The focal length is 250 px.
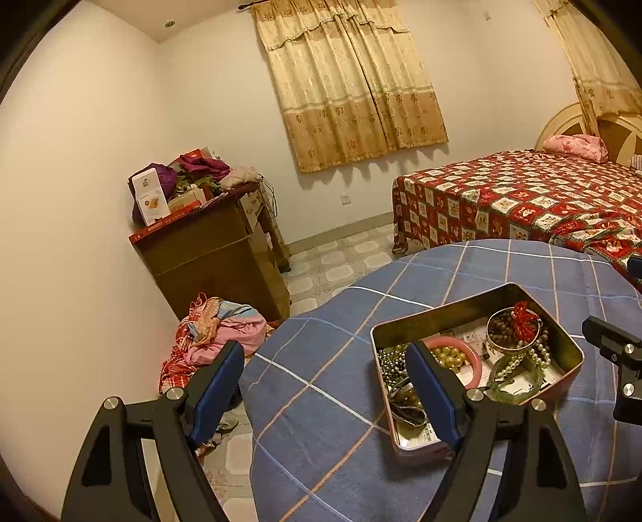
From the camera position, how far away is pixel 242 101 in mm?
1681

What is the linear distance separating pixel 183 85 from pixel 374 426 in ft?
8.71

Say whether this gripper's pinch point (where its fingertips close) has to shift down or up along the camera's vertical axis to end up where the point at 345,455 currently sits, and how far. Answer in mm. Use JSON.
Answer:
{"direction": "down", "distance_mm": 127}

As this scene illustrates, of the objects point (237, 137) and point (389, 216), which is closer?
point (237, 137)

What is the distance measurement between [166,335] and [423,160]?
2539mm

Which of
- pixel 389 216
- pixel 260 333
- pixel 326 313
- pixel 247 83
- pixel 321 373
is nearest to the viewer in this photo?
pixel 321 373

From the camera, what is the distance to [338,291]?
1.60 m

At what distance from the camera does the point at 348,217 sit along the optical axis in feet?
7.61

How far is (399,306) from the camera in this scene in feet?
1.13

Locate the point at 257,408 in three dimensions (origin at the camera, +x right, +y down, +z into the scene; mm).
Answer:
(-79, 156, 256)

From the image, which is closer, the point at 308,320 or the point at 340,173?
the point at 308,320

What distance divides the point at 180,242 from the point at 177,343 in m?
0.49

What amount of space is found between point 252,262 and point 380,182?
161.5 cm

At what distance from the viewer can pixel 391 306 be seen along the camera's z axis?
35.1 centimetres

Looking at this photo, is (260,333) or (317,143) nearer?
(260,333)

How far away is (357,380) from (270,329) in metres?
0.97

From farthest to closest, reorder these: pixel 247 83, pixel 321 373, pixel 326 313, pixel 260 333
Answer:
pixel 247 83
pixel 260 333
pixel 326 313
pixel 321 373

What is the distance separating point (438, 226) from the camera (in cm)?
104.1

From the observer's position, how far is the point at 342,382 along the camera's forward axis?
0.851 feet

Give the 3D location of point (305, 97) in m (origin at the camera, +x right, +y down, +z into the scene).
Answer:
(-0.151, -1.530, 1.702)

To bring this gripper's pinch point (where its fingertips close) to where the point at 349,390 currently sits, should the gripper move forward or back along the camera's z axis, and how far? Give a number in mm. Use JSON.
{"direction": "forward", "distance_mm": 117}

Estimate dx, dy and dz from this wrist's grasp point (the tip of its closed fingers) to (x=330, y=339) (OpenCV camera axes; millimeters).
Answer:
(9, 49, 194)

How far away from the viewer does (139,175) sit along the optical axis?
2.784 ft

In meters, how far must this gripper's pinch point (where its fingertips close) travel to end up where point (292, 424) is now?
0.15

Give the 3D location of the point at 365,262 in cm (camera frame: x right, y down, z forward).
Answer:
(31.3, -10.6, 182.4)

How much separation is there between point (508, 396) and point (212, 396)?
0.24m

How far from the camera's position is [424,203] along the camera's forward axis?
111.3 centimetres
